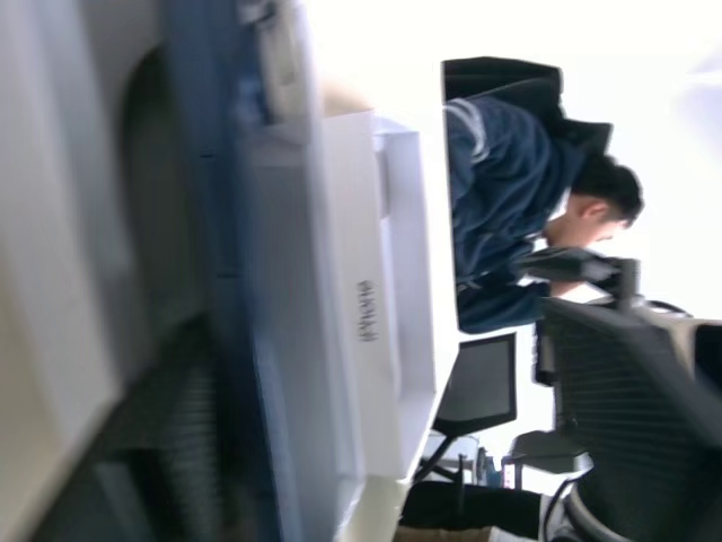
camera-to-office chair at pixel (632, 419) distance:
7.0 centimeters
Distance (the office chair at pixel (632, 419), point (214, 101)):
8.5 centimeters
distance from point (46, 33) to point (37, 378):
6.0 centimeters
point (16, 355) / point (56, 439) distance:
1.8 centimeters
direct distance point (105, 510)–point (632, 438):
7.8 centimeters
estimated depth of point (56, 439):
8.0 centimeters
